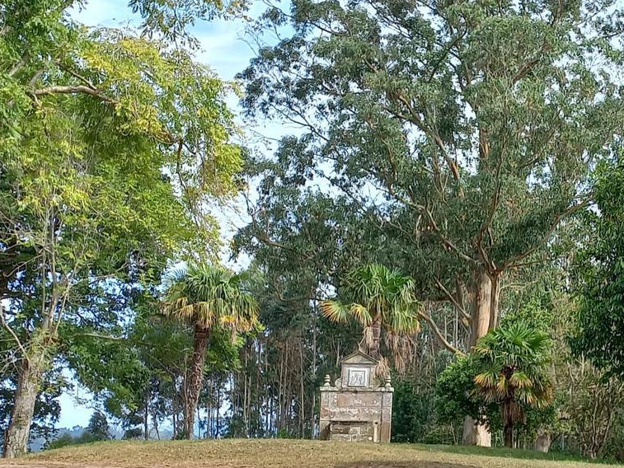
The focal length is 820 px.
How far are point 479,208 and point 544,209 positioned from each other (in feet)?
5.16

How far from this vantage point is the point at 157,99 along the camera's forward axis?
13.0 metres

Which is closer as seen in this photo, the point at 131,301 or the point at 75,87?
the point at 75,87

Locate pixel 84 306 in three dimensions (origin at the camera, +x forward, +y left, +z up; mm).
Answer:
(21500, 6035, -1916)

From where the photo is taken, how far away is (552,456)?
587 inches

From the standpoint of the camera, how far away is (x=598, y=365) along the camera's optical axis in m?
15.7

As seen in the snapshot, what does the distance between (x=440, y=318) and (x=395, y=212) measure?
58.1ft

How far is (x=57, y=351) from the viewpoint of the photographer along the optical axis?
67.5ft

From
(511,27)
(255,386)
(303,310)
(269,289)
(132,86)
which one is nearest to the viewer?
(132,86)

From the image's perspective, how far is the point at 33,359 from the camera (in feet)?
53.9

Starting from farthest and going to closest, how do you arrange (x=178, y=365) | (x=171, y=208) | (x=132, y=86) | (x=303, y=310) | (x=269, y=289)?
(x=303, y=310), (x=269, y=289), (x=178, y=365), (x=171, y=208), (x=132, y=86)

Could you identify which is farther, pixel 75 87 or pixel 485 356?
pixel 485 356

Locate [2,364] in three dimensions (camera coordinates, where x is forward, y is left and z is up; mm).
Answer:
(19792, 7605, -3220)

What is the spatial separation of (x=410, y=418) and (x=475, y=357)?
15.7 meters

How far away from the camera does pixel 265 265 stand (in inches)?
1002

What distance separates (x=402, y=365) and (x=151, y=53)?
49.8 ft

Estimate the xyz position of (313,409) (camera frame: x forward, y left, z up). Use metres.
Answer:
(38.78, -0.06, -8.26)

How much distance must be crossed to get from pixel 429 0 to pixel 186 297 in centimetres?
1126

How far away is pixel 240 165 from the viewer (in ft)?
46.2

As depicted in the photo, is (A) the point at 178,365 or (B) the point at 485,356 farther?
(A) the point at 178,365

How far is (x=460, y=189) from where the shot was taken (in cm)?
2204

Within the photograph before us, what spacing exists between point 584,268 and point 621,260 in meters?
2.11

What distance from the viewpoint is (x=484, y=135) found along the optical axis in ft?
75.9
